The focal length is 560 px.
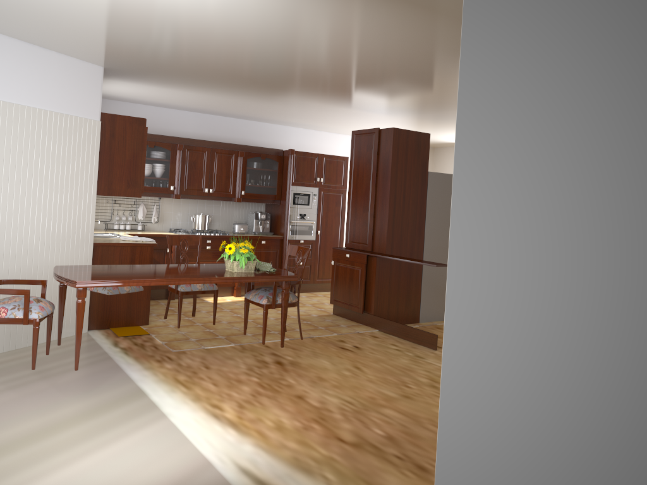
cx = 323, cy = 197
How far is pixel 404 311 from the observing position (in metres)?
6.28

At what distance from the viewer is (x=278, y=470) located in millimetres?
2742

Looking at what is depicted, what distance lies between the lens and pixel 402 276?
6259mm

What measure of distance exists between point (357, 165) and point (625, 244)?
4607 millimetres

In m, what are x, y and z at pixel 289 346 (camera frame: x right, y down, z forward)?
(-0.31, 1.35, 5.08)

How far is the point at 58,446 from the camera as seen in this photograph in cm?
285

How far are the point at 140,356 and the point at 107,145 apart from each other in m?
2.02

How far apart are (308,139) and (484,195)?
7.17 meters

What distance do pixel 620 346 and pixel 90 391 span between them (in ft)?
10.3

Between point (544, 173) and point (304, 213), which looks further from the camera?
point (304, 213)

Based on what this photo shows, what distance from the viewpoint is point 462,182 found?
156 centimetres

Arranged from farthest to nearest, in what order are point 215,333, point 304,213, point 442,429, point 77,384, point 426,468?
point 304,213 → point 215,333 → point 77,384 → point 426,468 → point 442,429

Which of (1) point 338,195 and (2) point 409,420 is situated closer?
(2) point 409,420

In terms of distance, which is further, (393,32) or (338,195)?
(338,195)

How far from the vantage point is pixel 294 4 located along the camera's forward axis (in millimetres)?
3211

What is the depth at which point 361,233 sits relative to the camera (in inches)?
254

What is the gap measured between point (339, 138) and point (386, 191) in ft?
9.96

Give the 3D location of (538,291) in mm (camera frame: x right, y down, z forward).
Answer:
(678, 296, 1764)

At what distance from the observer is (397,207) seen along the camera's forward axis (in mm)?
6187

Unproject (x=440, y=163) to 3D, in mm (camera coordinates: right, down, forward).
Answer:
(2116, -613, 10082)

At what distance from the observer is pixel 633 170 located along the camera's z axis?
6.80 ft

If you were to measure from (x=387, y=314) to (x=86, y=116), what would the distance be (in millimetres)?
3657

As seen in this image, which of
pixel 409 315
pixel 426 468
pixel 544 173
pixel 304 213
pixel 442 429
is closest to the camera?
pixel 442 429
